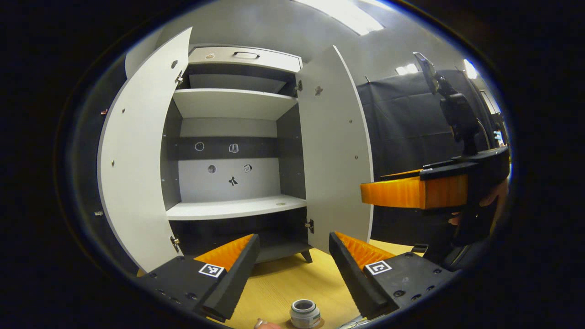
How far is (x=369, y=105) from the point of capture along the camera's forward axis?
0.993 meters

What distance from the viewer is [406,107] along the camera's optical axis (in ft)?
2.513

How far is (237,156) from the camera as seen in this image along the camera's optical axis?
64.9 centimetres

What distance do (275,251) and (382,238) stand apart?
38.30 inches

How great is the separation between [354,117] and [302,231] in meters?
0.492

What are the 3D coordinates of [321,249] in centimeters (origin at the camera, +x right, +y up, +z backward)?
(10.3, -32.4, -42.5)

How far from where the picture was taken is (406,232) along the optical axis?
753 millimetres

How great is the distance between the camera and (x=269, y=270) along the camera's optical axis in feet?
1.468

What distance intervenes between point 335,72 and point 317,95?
0.108 m

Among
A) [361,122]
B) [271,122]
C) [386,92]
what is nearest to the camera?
[361,122]

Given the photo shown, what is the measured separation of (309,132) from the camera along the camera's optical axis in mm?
463

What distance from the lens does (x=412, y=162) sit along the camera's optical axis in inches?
30.55

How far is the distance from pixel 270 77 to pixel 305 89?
0.734 feet

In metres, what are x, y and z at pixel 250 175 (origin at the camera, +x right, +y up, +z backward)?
(-0.193, -0.045, -0.674)

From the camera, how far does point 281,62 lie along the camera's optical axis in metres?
0.480

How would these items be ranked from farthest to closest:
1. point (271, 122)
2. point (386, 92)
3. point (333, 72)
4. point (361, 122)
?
point (386, 92), point (271, 122), point (333, 72), point (361, 122)

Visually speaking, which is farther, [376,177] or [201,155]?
[376,177]

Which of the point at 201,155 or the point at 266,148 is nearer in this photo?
the point at 201,155

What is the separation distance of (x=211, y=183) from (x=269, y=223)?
13.84 inches

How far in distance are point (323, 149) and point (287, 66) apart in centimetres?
45.8

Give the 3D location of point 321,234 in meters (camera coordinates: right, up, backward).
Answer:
(0.099, -0.249, -0.424)

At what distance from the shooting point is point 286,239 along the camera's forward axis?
0.553 m

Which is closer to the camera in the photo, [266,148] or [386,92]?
[266,148]
